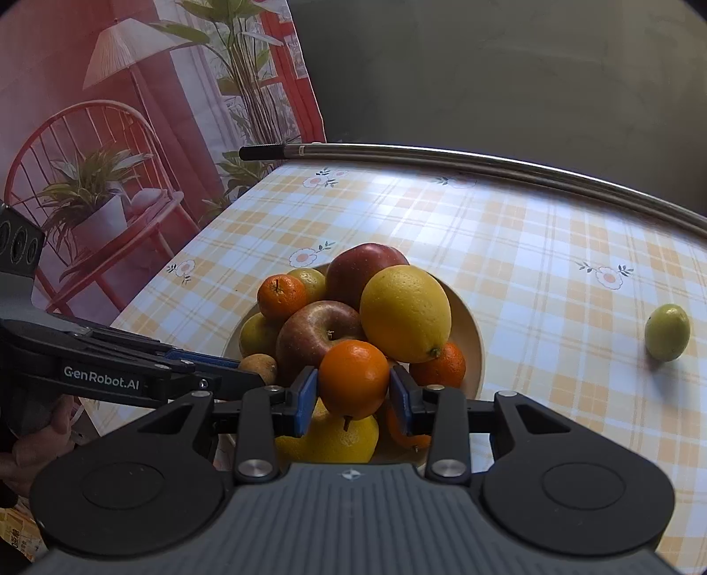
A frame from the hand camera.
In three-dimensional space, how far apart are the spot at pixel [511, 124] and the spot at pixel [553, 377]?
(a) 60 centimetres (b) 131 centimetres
b
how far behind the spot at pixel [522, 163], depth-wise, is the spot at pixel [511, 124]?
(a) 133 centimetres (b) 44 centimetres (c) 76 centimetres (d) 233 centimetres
c
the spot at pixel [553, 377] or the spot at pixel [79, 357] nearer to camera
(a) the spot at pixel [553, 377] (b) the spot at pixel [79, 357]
b
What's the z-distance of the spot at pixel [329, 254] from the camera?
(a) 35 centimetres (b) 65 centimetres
a
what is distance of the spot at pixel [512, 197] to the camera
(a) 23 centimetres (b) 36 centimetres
b
